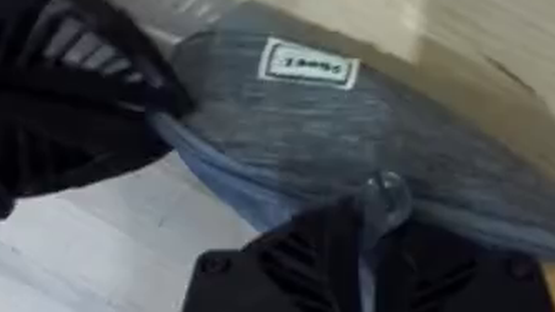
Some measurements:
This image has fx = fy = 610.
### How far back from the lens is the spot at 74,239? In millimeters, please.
Approx. 346mm

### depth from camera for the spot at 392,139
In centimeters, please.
Approx. 20.4cm

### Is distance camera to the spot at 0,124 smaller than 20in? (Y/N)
Y

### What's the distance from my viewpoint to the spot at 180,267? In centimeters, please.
Approx. 34.0cm

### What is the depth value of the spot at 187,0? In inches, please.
Approx. 11.1in

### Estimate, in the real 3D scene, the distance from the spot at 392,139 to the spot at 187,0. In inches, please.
Approx. 5.0in

